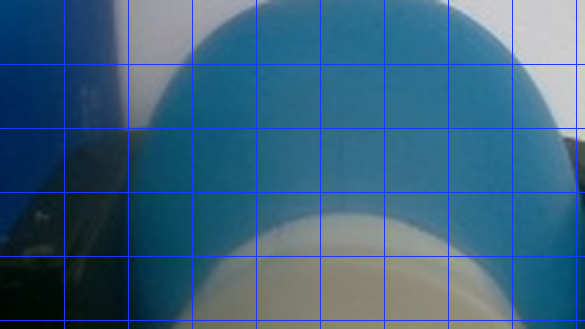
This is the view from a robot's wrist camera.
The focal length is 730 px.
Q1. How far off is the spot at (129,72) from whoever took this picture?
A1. 8.3 inches

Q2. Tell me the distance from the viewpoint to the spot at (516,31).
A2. 8.2 inches

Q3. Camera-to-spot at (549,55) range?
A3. 8.2 inches

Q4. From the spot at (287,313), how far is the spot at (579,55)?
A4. 6.8 inches

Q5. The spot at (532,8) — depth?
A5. 8.1 inches

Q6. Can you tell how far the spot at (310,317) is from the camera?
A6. 2.5 inches

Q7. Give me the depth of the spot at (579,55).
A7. 8.2 inches

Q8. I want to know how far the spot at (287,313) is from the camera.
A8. 2.5 inches

